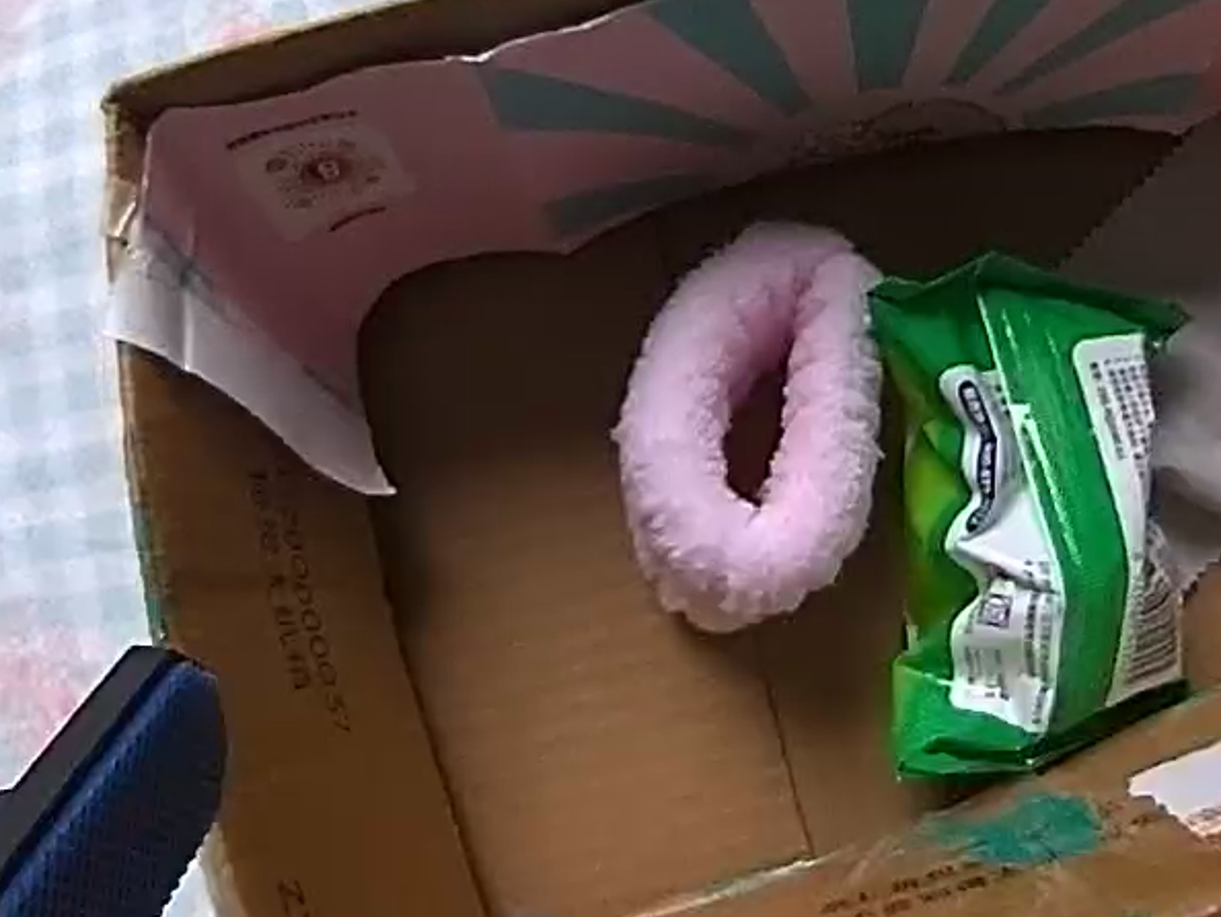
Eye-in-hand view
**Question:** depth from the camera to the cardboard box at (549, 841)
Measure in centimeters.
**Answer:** approx. 25.3 cm

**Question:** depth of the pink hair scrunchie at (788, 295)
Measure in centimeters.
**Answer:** approx. 24.4 cm

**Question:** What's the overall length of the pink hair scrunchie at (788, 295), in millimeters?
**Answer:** approx. 76 mm

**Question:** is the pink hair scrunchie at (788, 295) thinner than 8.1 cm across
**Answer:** yep

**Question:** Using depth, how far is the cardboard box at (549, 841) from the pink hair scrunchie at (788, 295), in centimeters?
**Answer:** approx. 12.8 cm

